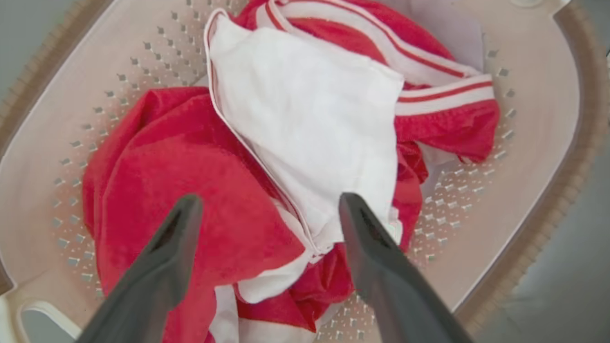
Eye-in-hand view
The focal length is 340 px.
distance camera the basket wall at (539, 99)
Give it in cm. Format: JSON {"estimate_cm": 18.4}
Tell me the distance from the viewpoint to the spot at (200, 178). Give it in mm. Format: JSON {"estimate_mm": 181}
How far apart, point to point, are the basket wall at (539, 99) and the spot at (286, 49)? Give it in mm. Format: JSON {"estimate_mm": 131}
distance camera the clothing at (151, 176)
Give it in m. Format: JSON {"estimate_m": 0.184}
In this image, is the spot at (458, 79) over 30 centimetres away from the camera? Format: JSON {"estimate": false}
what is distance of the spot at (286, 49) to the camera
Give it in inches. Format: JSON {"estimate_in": 6.7}
